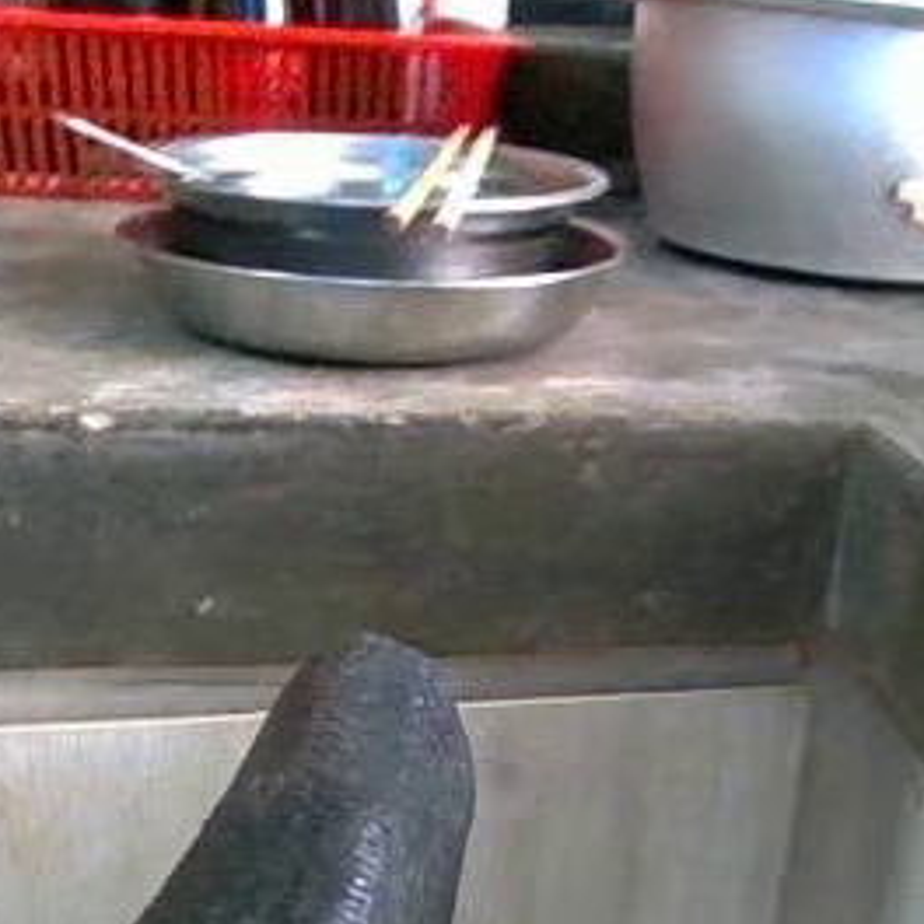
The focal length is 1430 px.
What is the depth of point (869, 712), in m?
0.452
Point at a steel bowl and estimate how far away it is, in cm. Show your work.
Pixel: (316, 316)
Edges: (154, 284), (595, 295)
Span in pixels = √((595 - 154)² + (295 - 284)²) = 441 px
True span ≈ 13.9 cm
Depth = focal length × true span / span in pixels = 1430 × 13.9 / 441 = 45.1 cm
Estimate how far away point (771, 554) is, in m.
0.456
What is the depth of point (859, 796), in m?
0.469
